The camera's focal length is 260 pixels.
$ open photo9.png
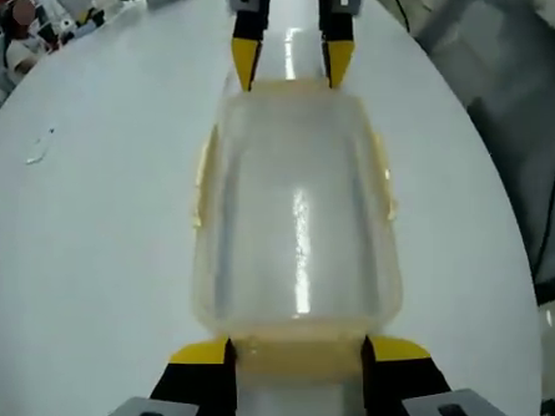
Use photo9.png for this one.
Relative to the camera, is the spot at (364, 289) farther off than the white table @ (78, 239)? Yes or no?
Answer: no
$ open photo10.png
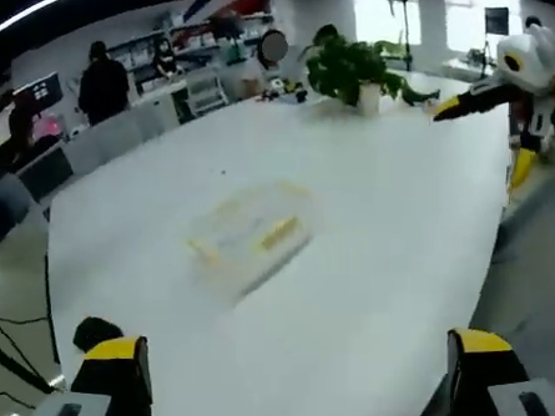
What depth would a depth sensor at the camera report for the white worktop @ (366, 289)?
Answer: 32.1cm
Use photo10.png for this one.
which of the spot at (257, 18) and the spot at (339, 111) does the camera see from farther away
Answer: the spot at (257, 18)
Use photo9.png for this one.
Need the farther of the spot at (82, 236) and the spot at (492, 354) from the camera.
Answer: the spot at (82, 236)
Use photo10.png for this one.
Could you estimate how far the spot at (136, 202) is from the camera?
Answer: 60.5cm
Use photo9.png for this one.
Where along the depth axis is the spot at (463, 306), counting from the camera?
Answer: 15.4cm
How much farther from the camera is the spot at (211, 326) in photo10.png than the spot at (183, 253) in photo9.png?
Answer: 12.2cm
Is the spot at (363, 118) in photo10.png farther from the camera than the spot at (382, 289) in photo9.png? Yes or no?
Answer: yes
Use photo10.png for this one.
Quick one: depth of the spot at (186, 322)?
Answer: 32.0cm
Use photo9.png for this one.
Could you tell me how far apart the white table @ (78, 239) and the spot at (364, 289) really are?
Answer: 25.4cm
